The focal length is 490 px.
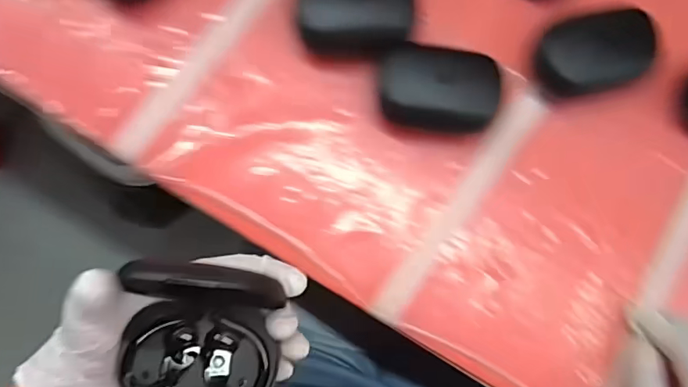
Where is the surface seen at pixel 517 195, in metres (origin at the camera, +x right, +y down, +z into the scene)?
(0.121, 0.002, 0.332)

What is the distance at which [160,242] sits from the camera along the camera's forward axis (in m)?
1.139

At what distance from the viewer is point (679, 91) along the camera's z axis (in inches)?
13.35

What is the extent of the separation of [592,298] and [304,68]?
253mm

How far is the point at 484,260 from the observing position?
0.329 m

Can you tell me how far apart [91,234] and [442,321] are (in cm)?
105.4

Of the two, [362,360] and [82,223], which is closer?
[362,360]

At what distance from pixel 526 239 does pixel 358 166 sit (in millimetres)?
127

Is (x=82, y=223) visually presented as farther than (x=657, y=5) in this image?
Yes

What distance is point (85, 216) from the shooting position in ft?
3.769

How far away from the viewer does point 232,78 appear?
34.4cm

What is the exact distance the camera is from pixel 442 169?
330 mm

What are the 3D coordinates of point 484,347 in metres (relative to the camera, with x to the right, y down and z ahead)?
(0.095, 0.104, 0.319)

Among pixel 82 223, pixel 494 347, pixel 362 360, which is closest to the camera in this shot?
pixel 494 347

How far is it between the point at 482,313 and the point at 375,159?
0.421 feet

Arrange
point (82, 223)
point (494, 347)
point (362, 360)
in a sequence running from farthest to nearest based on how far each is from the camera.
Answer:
point (82, 223) → point (362, 360) → point (494, 347)

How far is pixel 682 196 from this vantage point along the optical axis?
330mm

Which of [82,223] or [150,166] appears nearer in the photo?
[150,166]

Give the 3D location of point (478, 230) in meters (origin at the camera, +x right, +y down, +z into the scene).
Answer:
(0.093, 0.026, 0.330)

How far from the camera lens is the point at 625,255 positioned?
33.1cm

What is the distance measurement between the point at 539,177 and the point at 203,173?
0.233 m

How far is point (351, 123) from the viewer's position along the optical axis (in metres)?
0.335

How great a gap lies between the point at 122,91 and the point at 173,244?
32.11 inches
